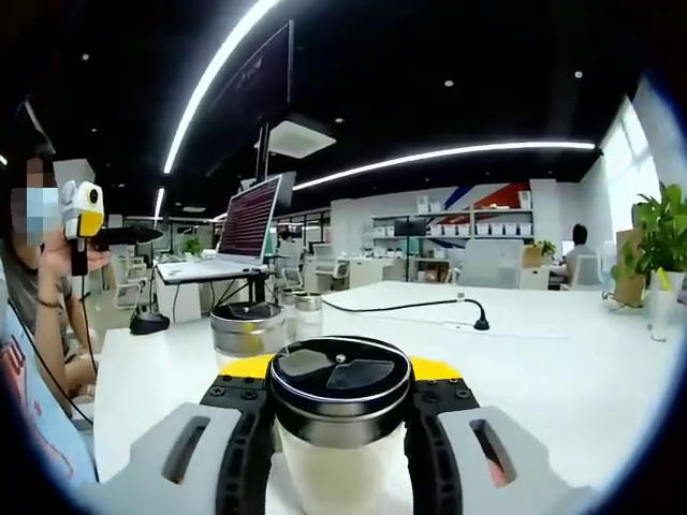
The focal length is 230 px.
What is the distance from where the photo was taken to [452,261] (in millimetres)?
3122

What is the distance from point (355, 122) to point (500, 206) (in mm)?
3502

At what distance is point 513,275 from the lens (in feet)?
3.602

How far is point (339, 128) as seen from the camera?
2916 mm

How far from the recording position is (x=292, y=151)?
10.942 ft

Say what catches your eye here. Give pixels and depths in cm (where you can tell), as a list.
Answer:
- white table (558, 365)
- black-and-chrome lid (339, 413): 6.1 cm

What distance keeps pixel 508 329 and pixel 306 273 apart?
3.955 m

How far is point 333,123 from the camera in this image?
2779mm

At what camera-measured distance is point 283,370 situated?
0.077m

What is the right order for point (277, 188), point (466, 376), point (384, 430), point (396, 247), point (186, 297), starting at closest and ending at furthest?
1. point (384, 430)
2. point (466, 376)
3. point (277, 188)
4. point (186, 297)
5. point (396, 247)

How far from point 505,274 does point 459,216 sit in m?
3.945

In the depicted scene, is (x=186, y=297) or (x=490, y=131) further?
(x=490, y=131)

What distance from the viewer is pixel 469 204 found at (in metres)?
4.490

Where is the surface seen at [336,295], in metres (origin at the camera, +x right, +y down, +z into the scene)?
(-0.017, 0.138, 0.807)

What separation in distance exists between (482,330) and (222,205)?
5270mm

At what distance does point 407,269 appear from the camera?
405.9 centimetres

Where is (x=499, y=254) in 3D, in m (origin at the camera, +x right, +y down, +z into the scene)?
(1.028, -0.015, 1.211)

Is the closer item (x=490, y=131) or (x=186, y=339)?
(x=186, y=339)
